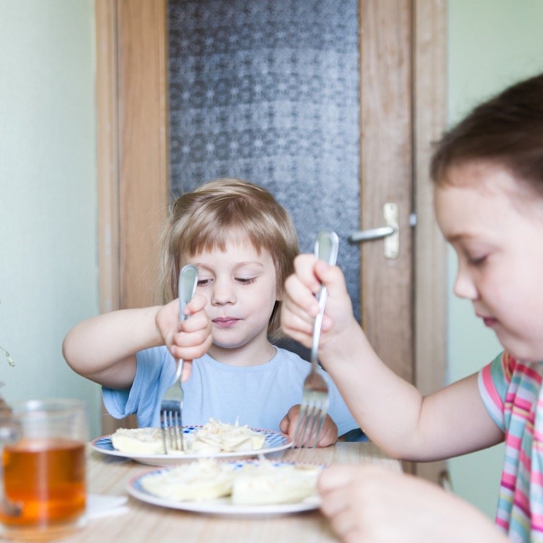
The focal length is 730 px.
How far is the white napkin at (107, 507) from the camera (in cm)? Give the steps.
Endpoints: (86, 507), (128, 507)
Physical size ≈ 3.8 cm
Apparent size = 128 - 86 = 42 px
Depth = focal length · physical size / apparent size = 730 · 3.8 / 42 = 66.0 cm
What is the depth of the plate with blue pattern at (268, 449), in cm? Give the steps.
Endpoints: (100, 453), (287, 437)
Physical size ≈ 22.0 cm
Apparent size = √((287 - 100)² + (453 - 437)²) = 188 px
Depth = focal length · physical size / apparent size = 730 · 22.0 / 188 = 85.4 cm
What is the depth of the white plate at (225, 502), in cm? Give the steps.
Endpoints: (129, 479), (314, 510)
Physical size ≈ 16.3 cm
Apparent size = √((314 - 129)² + (510 - 479)²) = 188 px
Depth = focal length · physical size / apparent size = 730 · 16.3 / 188 = 63.3 cm
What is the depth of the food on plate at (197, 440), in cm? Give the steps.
Endpoints: (110, 438), (264, 436)
Physical size ≈ 18.6 cm
Apparent size = √((264 - 110)² + (438 - 436)²) = 154 px
Depth = focal length · physical size / apparent size = 730 · 18.6 / 154 = 88.2 cm
